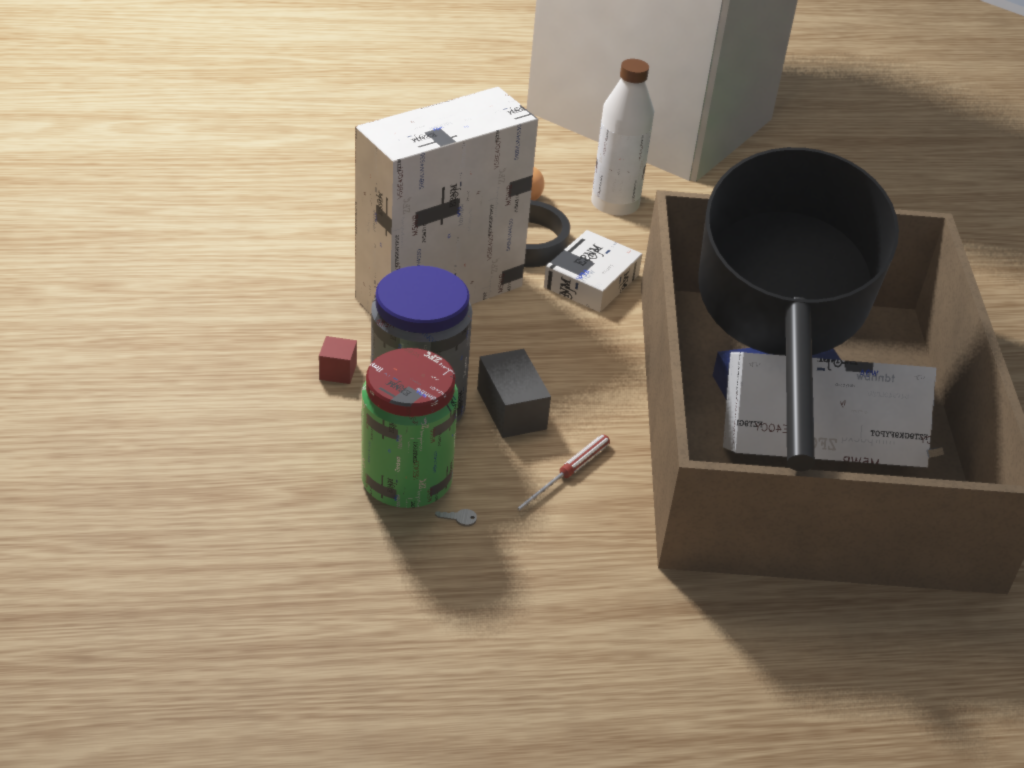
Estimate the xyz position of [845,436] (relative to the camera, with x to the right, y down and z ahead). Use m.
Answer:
(0.296, 0.047, 1.261)

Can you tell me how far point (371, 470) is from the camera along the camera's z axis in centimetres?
121.7

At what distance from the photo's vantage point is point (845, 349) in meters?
1.45

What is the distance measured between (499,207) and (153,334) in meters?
0.36

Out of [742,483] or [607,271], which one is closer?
[742,483]

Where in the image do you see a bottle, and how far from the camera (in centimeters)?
[624,142], 154.3 centimeters

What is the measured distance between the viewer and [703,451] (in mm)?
1315

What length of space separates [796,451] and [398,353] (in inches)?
13.39

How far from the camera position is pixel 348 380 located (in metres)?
1.35

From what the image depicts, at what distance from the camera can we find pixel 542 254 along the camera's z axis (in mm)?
1510

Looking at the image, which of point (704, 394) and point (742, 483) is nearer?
point (742, 483)

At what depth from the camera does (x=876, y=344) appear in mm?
1456

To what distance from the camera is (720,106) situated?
1.63 meters

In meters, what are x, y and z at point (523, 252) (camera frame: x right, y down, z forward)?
(0.012, -0.135, 1.460)

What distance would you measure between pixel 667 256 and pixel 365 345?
12.11 inches

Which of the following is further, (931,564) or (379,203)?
(379,203)

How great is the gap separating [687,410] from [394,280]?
312mm

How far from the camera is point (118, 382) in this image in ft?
4.37

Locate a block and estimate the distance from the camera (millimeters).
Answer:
(513,393), 1299 millimeters
